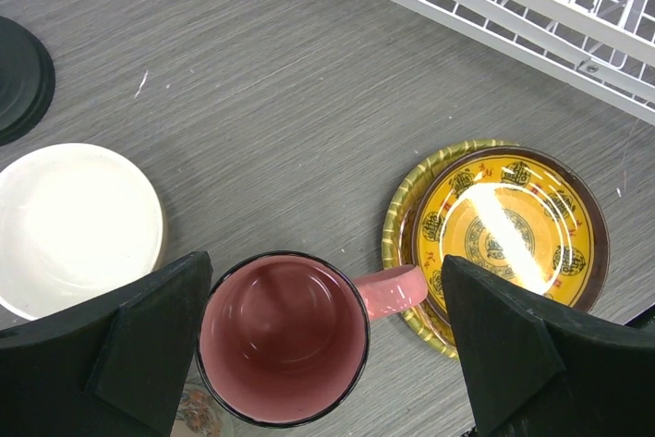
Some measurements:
Question: In the picture, do the jaws of the gripper sit to the left or to the right of the mug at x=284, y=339?
Answer: right

Question: In the wrist camera image, does the mug need to be moved right or left to be at the white bowl at x=68, y=224?
Answer: left

Question: Image-space vertical direction of the mug relative to the white bowl at x=68, y=224: up or down?
Answer: down

